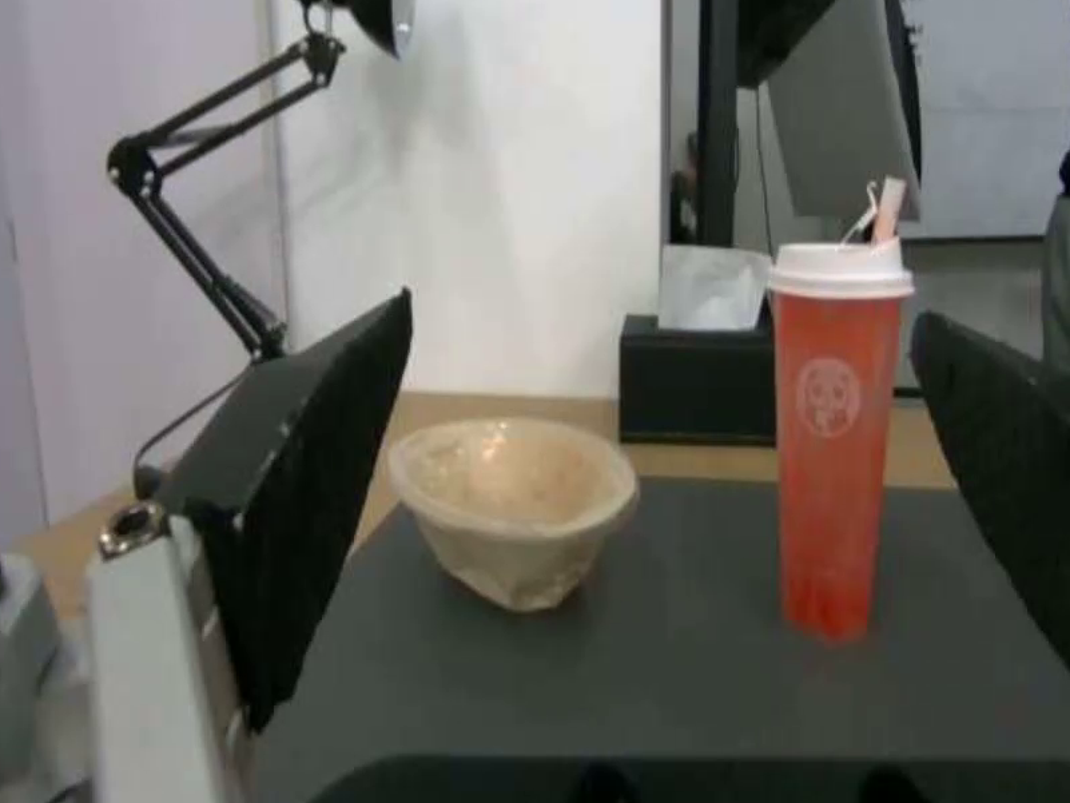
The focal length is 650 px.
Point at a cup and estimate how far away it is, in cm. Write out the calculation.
Pixel: (836, 441)
Endpoints: (775, 413), (889, 408)
Apparent size = sqrt((889 - 775)**2 + (413 - 408)**2) = 114 px
Real size ~ 7.0 cm
Depth = focal length * real size / apparent size = 650 * 7.0 / 114 = 39.9 cm
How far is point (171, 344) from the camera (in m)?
0.932
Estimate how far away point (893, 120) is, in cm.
166.9
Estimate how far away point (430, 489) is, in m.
0.501
